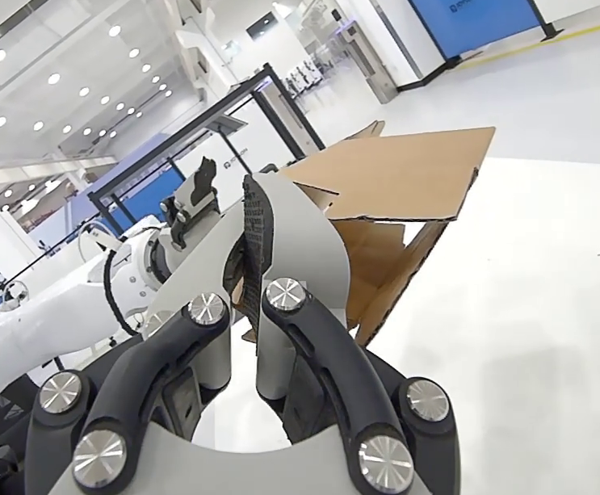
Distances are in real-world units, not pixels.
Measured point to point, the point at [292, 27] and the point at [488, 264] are 566 cm apart.
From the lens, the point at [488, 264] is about 48 cm away.
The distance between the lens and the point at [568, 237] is 43 cm.
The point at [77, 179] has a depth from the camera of 559 cm.
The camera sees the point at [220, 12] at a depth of 534 cm.
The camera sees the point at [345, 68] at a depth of 484 cm.
